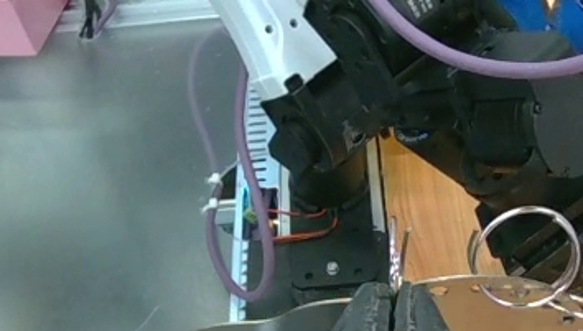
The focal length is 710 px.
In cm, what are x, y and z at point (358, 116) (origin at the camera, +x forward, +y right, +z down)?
(50.8, 4.9, -3.5)

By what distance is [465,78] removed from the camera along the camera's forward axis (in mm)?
350

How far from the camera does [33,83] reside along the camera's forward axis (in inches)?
30.55

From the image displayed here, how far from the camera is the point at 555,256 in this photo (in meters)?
0.43

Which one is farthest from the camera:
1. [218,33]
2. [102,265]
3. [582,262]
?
[218,33]

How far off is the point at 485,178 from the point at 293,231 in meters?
0.23

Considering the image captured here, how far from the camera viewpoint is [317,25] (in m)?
0.40

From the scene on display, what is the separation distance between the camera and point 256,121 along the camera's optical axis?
0.70m

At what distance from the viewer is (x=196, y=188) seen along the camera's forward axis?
65.6cm

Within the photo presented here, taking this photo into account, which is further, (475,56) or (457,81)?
(457,81)

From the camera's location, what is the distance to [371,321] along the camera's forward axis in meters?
0.12

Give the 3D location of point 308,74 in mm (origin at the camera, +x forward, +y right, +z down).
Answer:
(500, 14, -62)

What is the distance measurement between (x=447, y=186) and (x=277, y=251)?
16.0 centimetres

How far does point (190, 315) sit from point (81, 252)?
12.0 cm

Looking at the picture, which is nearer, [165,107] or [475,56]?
[475,56]

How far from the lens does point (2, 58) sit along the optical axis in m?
0.81

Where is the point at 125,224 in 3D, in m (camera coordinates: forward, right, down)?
(0.640, -0.141, 0.053)

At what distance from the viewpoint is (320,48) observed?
1.639ft

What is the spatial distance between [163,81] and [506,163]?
18.65 inches

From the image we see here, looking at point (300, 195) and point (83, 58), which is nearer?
point (300, 195)

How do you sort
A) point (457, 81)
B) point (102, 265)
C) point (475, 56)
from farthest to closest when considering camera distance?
point (102, 265), point (457, 81), point (475, 56)

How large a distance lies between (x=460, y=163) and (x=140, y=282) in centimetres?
31.3

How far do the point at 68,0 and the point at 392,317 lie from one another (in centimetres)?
80.1
